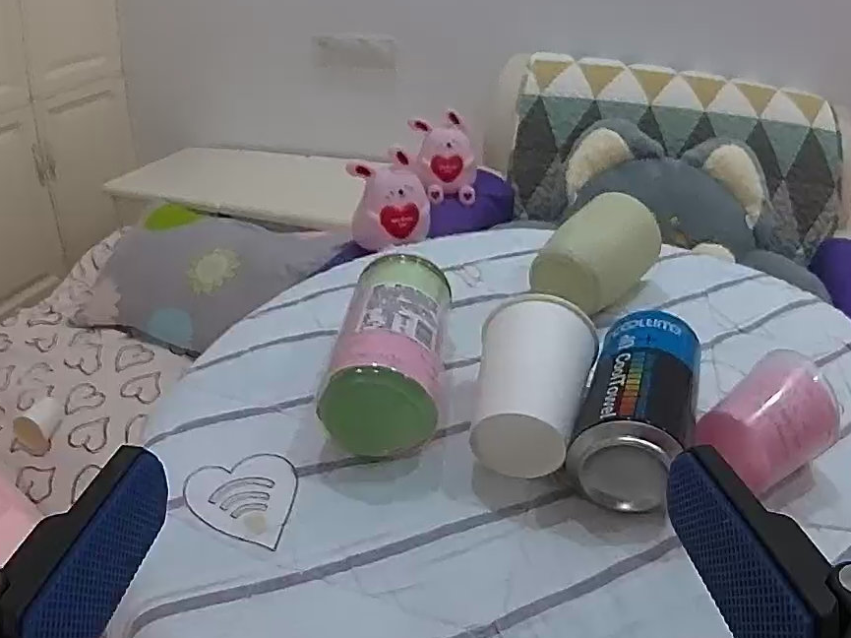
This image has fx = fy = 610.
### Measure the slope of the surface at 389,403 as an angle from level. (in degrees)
87 degrees

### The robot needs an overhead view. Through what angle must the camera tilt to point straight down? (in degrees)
58 degrees

